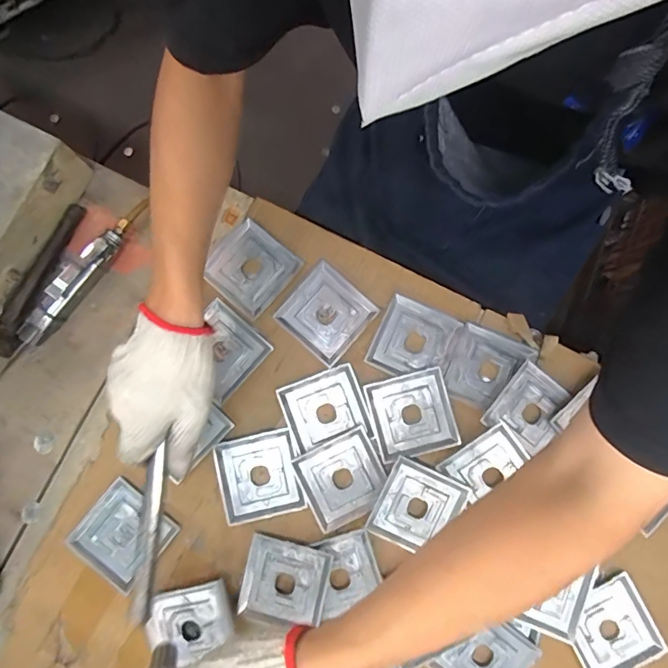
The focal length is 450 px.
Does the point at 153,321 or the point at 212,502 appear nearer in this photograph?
the point at 153,321

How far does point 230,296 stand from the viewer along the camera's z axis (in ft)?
1.712

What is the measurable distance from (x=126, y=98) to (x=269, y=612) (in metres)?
1.334

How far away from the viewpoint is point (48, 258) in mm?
515

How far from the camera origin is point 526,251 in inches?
21.68

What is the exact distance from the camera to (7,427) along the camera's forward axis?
20.16 inches

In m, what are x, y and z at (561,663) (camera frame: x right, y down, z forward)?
(0.250, 0.362, 0.496)

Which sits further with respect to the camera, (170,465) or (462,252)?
(462,252)

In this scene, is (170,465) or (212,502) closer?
(170,465)

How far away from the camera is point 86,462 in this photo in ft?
1.649

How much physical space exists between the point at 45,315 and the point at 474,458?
19.86 inches

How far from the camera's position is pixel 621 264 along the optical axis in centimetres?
97.1

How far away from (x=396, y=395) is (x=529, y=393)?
0.502ft

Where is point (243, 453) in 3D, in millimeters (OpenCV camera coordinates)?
(-100, 132, 500)

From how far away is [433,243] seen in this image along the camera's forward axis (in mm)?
561

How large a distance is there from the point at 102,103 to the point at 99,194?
90.9cm

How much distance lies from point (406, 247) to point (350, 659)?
16.78 inches

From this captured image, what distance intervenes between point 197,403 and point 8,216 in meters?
0.288

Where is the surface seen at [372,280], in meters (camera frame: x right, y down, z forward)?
(0.045, -0.063, 0.534)

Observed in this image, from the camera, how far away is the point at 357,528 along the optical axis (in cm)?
49.2

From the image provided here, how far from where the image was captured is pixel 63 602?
48.9 cm
